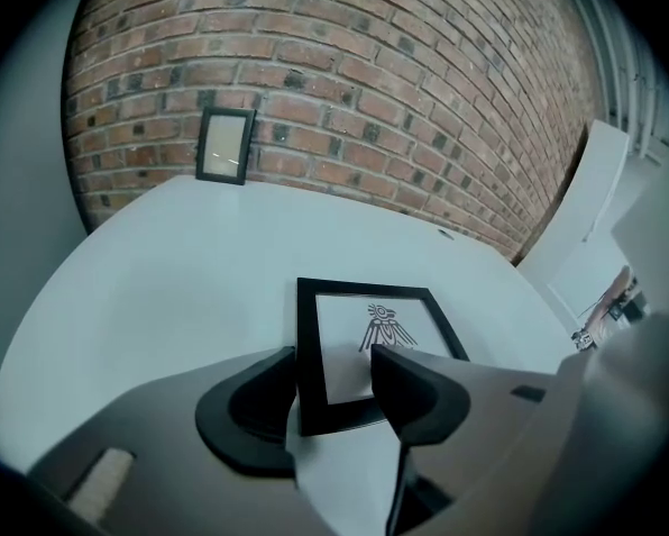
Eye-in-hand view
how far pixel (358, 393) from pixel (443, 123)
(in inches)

22.8 inches

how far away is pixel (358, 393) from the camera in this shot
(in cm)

Close to 9.5 centimetres.

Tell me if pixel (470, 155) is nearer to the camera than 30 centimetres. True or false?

False

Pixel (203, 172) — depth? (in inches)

Pixel (203, 172) sits about 10.9 inches away.

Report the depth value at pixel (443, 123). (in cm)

I'd estimate 31.8 centimetres.

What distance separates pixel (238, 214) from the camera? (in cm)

22.7 centimetres.

